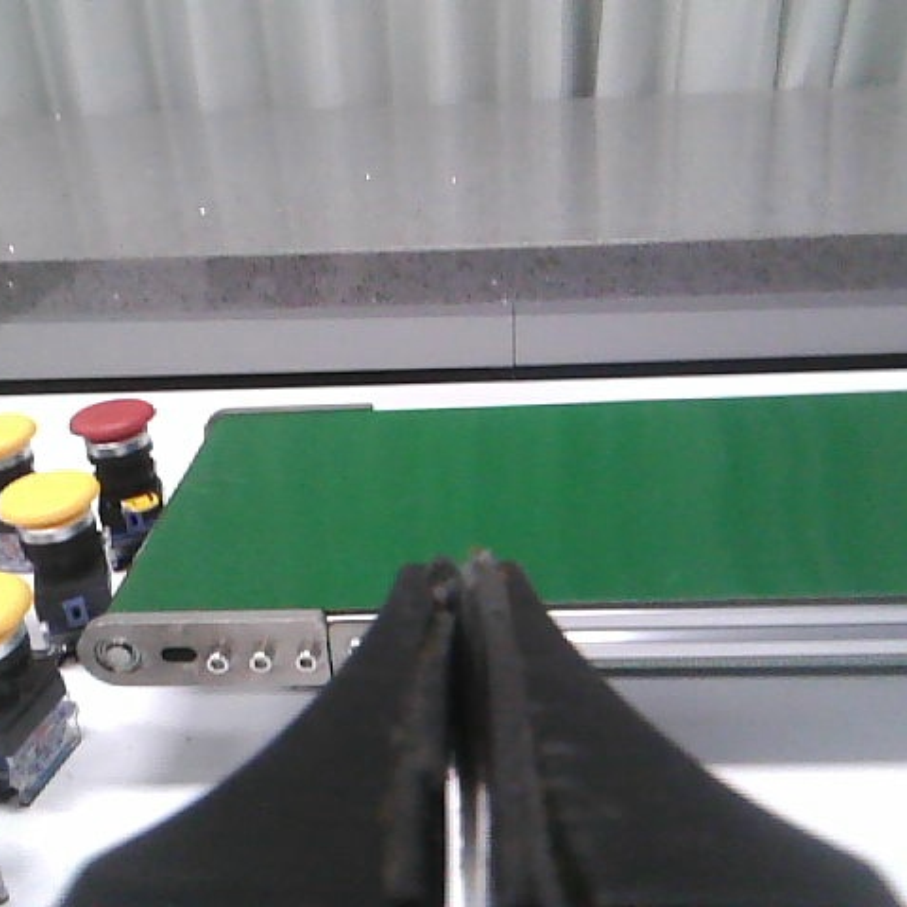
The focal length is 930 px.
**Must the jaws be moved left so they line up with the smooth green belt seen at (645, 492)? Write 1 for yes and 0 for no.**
0

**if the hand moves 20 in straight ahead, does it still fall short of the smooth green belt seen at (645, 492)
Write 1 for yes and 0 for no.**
0

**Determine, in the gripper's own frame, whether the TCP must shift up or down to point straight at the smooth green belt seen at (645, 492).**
down

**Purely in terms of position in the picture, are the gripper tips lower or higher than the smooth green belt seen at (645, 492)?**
lower

